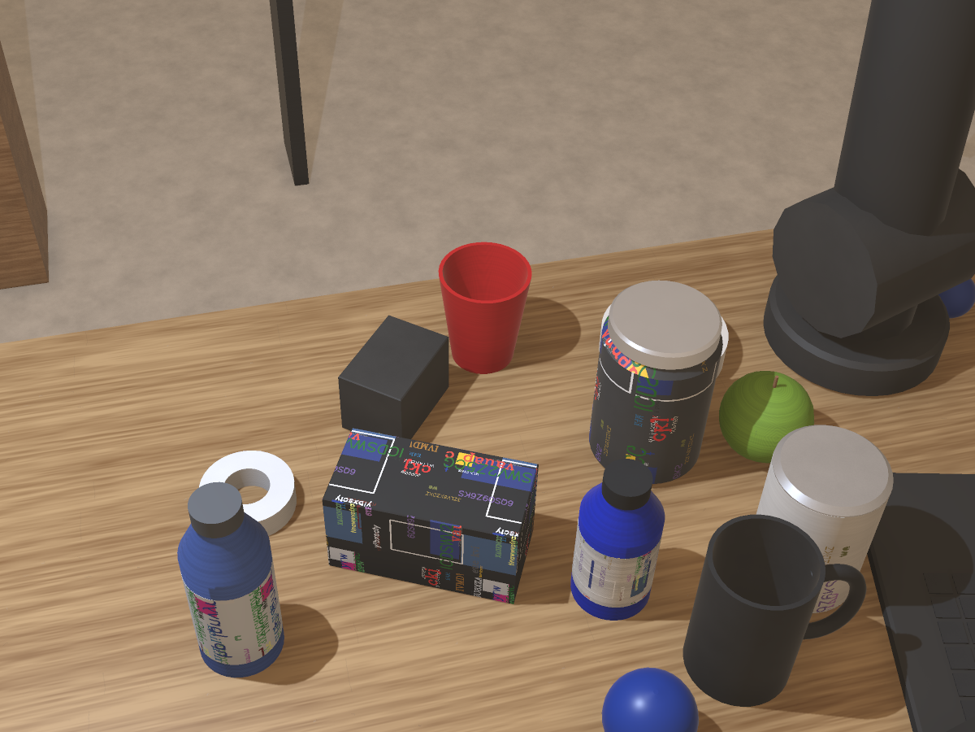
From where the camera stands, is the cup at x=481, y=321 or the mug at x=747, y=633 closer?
the mug
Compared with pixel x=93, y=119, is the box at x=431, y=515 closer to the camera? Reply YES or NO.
YES
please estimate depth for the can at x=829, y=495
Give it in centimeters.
76.8 cm
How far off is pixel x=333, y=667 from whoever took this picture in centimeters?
80.1 cm
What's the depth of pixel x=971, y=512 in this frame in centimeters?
88.8 cm
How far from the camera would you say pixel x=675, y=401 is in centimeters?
84.6 cm
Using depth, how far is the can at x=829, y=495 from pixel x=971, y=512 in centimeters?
17.9 cm
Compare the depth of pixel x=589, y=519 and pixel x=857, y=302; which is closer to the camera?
pixel x=589, y=519
